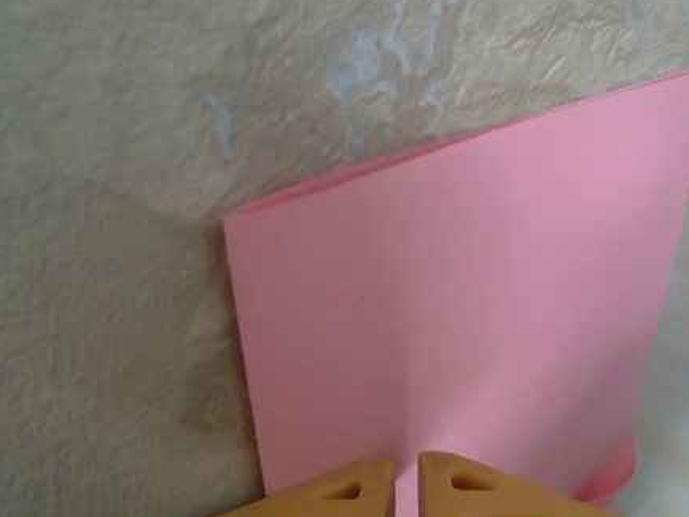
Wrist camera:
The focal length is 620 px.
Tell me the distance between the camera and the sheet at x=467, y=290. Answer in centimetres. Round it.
9
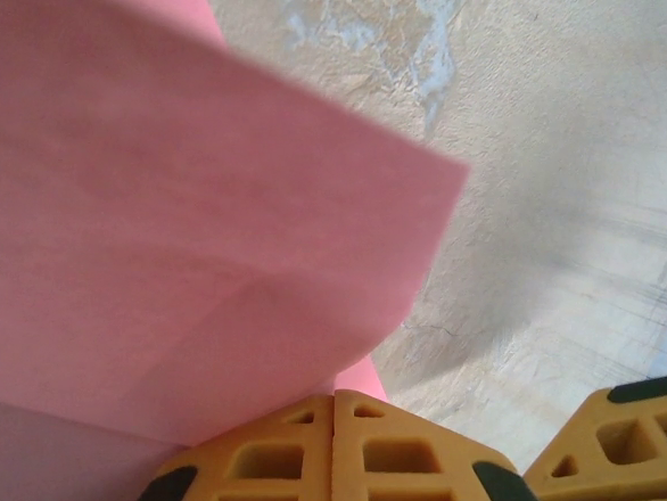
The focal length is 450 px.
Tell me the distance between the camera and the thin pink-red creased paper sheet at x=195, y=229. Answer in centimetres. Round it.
6
